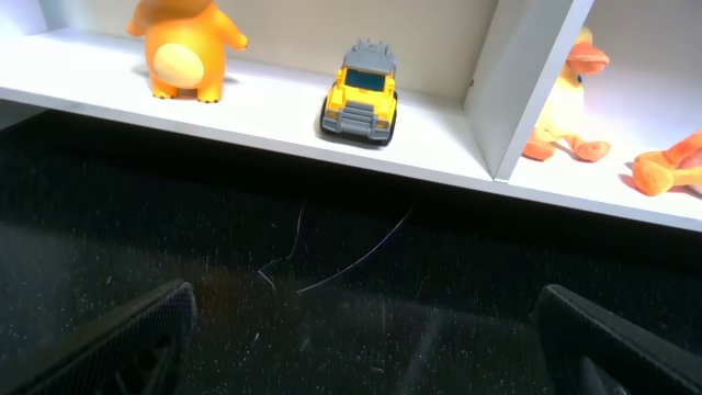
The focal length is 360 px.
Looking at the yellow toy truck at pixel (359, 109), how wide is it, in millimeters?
Best guess: 52 mm.
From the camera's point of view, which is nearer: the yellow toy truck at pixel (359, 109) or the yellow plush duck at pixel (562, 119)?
That would be the yellow toy truck.
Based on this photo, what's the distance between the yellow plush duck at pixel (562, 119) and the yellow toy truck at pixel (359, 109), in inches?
About 8.1 in, straight-line.
